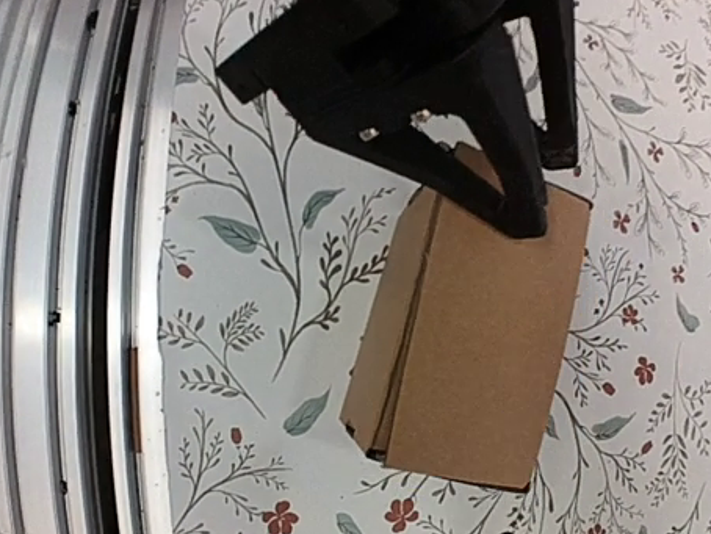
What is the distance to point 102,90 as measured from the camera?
27.8 cm

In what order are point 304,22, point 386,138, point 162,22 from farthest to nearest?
point 162,22 > point 386,138 > point 304,22

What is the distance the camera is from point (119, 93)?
0.29 meters

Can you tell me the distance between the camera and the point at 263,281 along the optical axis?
0.27 metres

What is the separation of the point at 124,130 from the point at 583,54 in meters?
0.30

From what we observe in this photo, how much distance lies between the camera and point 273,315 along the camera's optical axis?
26.7cm

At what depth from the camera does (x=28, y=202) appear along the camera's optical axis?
0.26 m

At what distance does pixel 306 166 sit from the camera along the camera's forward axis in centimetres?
28.2

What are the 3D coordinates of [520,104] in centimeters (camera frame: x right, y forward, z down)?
(4.2, 12.7, -4.2)

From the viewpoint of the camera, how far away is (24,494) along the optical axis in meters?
0.23

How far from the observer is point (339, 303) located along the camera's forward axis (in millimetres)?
272

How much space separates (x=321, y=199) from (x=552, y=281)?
14.1 cm

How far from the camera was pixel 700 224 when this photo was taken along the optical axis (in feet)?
1.01

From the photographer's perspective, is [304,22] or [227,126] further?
[227,126]

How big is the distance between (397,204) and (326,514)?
0.17 m

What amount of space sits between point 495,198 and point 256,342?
0.491 ft

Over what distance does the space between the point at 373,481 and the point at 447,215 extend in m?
0.16

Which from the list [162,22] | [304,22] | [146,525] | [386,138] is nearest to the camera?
[304,22]

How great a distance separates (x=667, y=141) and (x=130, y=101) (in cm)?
34.8

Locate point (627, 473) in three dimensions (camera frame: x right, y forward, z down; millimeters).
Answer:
(163, 276, 124)

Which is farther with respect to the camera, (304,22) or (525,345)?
(525,345)

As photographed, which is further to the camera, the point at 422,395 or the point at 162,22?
the point at 162,22

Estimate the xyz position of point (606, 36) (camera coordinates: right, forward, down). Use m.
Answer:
(0.174, 0.324, -0.164)
